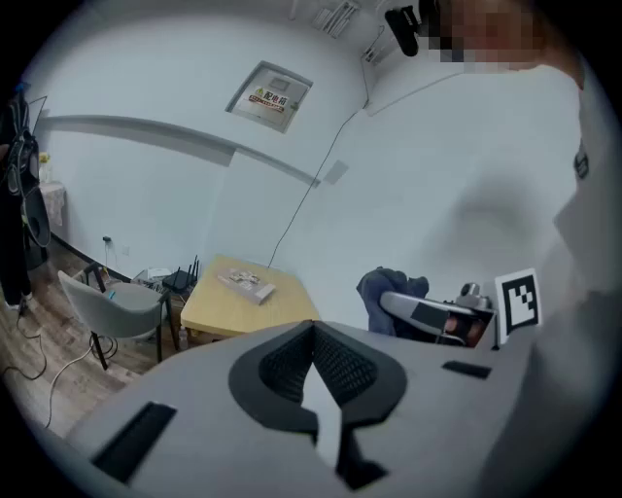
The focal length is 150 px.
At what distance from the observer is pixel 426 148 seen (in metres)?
0.454

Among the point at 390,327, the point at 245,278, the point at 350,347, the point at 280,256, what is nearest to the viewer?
the point at 350,347

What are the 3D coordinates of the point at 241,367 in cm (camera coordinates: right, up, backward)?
(-2.8, -4.8, -4.7)

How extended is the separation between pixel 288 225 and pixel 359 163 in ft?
2.250

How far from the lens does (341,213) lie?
884 mm

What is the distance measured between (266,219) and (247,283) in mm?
572

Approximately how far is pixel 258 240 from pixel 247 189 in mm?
398

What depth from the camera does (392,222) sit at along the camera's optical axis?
54.9 cm

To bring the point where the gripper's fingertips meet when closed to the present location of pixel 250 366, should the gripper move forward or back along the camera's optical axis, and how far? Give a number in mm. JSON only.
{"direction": "back", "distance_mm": 62}

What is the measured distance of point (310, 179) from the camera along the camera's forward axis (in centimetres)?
109.9

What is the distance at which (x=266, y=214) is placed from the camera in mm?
1079

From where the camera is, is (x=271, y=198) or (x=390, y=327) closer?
(x=390, y=327)

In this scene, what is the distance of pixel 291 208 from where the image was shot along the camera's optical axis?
1125 mm

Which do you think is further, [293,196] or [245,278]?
[293,196]

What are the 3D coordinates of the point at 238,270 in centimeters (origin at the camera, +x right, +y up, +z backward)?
(-39.3, -12.4, -74.3)

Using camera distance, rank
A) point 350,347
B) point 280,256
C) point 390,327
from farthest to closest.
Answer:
point 280,256
point 390,327
point 350,347

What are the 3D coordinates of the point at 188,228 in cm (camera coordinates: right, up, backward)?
(-99.5, 16.2, -97.8)

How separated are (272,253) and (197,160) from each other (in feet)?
3.174

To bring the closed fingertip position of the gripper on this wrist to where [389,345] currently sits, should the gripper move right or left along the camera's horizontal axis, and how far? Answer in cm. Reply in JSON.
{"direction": "right", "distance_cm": 3.3}

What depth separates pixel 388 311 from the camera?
141 millimetres

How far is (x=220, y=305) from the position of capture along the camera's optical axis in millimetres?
501

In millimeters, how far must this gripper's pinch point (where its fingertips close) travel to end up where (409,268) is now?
456

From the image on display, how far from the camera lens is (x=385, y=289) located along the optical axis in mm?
157

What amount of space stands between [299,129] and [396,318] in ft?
4.097

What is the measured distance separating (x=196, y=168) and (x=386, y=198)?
132.4cm

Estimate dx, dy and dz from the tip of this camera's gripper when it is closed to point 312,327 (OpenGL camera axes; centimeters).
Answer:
(-0.7, -0.7, 0.6)
